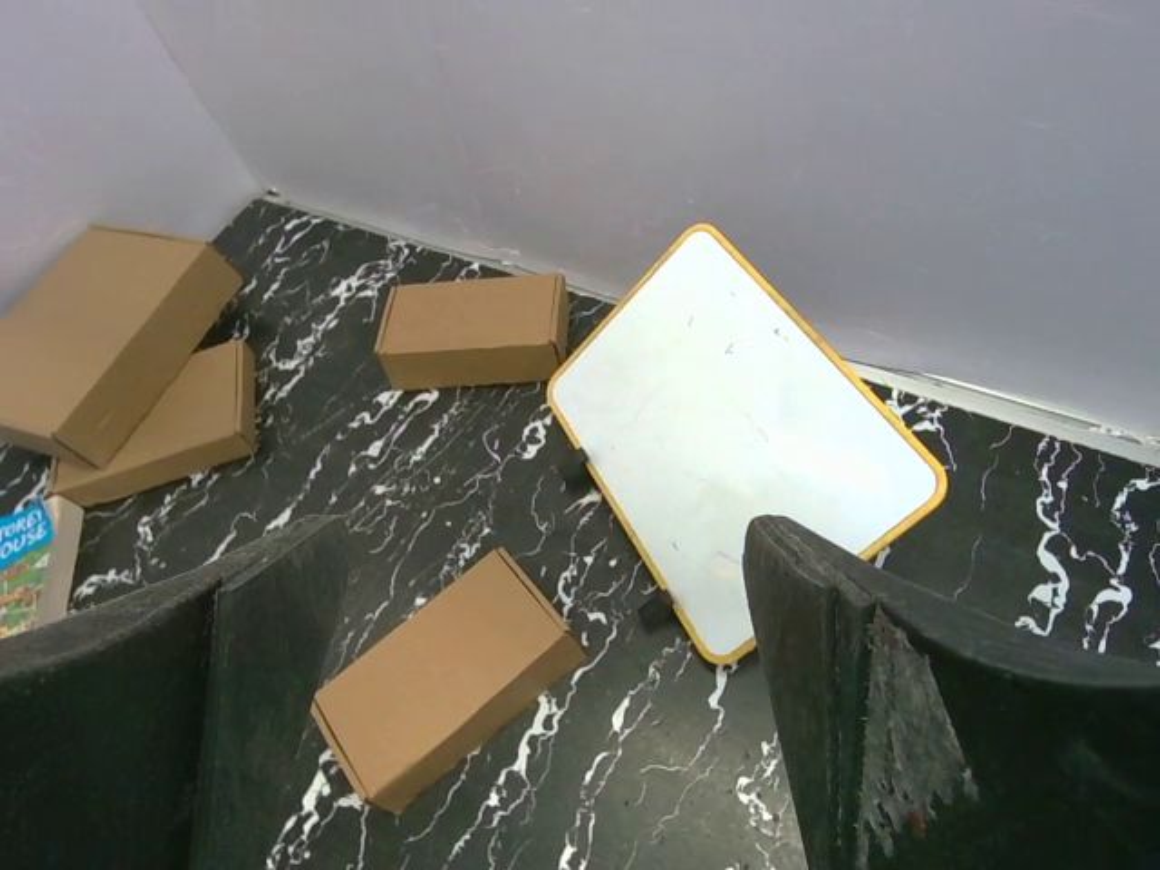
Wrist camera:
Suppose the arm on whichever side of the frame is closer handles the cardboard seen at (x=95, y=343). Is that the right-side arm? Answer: no
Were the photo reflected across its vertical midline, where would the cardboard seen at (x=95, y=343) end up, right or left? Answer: right
